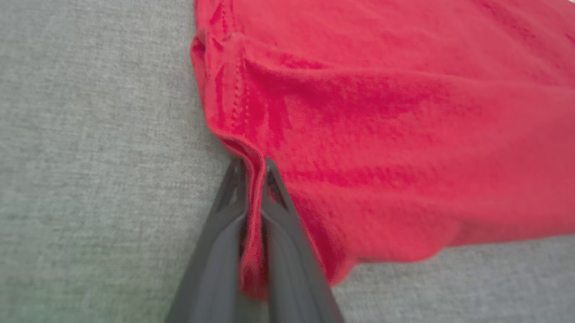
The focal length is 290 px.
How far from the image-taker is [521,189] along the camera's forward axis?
0.403 feet

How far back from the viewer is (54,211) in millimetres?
74

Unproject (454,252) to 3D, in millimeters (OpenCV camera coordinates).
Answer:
(58, 32, 106)

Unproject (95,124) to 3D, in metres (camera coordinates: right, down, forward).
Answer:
(-0.062, -0.012, 0.086)

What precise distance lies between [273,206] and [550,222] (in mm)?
116

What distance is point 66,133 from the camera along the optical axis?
0.271 feet

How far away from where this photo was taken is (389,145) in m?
0.114

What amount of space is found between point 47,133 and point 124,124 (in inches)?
0.90

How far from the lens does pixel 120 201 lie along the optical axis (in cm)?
8.0

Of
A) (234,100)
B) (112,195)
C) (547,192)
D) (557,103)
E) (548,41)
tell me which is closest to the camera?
(112,195)

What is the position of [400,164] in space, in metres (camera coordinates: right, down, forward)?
(0.042, 0.001, 0.112)

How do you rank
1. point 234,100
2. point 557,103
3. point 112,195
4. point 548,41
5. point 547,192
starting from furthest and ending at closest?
point 548,41 > point 557,103 > point 547,192 > point 234,100 > point 112,195

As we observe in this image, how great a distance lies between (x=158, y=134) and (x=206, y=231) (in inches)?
1.55

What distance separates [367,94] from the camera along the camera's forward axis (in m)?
0.117

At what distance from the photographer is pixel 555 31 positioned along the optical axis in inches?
8.37

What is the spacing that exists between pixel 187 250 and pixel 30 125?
0.063 meters

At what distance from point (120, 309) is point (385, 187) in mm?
90

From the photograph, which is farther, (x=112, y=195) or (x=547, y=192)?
(x=547, y=192)

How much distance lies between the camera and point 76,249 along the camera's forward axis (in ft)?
0.237

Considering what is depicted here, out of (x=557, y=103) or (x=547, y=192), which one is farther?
(x=557, y=103)

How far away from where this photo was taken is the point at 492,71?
0.526ft

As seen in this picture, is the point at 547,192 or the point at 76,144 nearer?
the point at 76,144

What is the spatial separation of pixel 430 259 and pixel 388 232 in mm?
17
